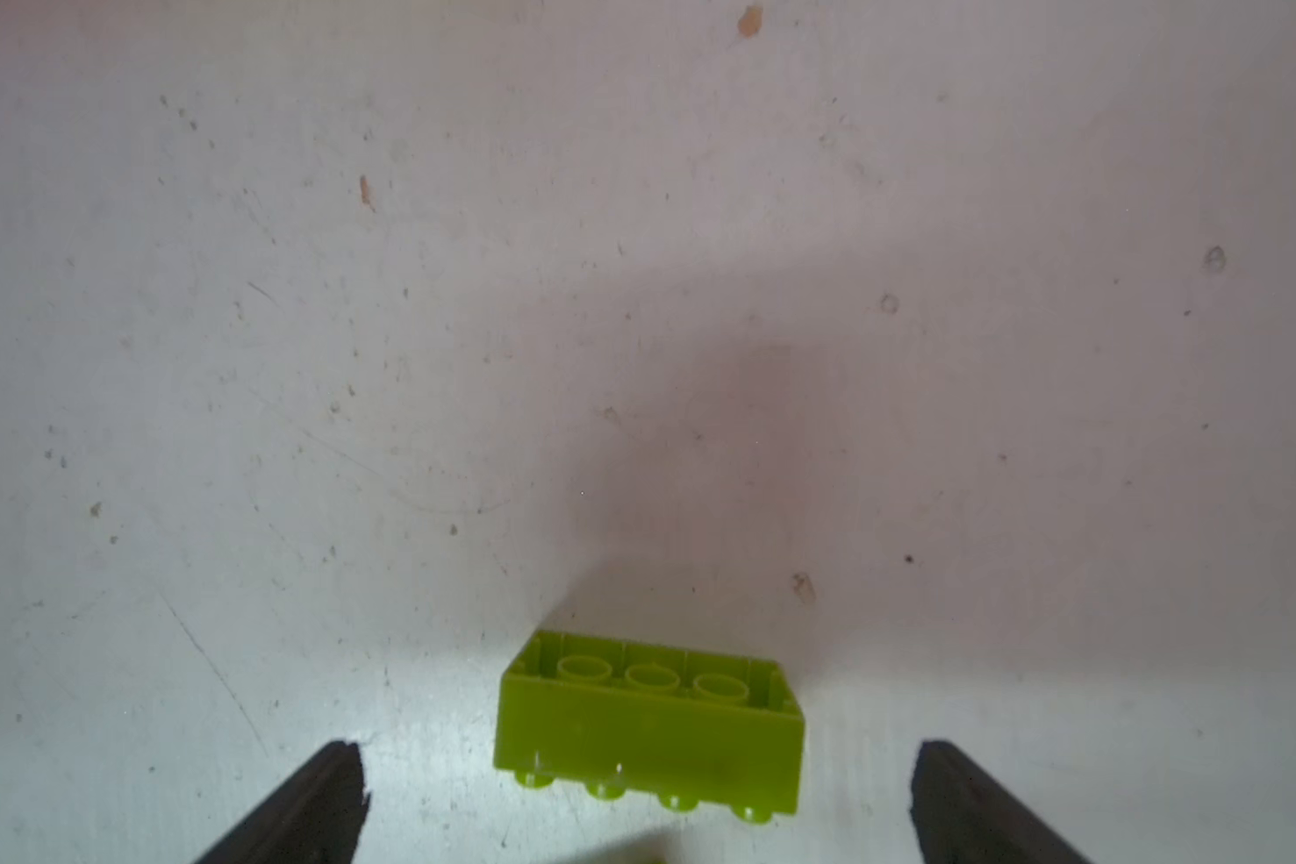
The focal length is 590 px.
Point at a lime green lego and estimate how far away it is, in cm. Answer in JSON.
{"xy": [620, 716], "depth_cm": 12.3}
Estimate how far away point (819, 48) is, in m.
0.151
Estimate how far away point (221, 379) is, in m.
0.162
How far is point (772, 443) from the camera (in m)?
0.151
